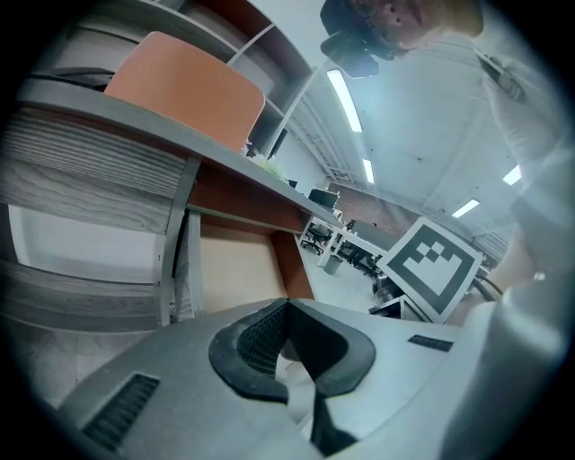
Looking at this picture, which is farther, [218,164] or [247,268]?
[247,268]

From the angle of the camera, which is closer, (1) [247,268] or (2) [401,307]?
(2) [401,307]

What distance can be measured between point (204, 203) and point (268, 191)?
0.086 metres

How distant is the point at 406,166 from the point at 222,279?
13.179 ft

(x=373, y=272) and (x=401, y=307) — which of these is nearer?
(x=401, y=307)

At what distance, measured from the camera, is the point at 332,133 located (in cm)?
277.1

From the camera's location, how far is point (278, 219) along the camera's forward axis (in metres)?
0.206

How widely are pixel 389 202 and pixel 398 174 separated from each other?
1334mm

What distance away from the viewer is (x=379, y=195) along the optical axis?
413.1 cm

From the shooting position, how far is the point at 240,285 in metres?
0.181

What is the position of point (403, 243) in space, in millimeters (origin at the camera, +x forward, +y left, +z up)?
(87, -92, -9)

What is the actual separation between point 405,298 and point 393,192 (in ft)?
17.745

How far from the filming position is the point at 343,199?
488.1cm

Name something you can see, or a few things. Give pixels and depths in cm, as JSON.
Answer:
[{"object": "drawer", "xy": [235, 269], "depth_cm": 18.8}]

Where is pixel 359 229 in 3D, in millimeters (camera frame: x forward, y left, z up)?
(1954, -1133, 29)

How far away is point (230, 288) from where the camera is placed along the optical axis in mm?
167

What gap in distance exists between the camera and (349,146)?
298.2cm

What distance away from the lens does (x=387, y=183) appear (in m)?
3.632
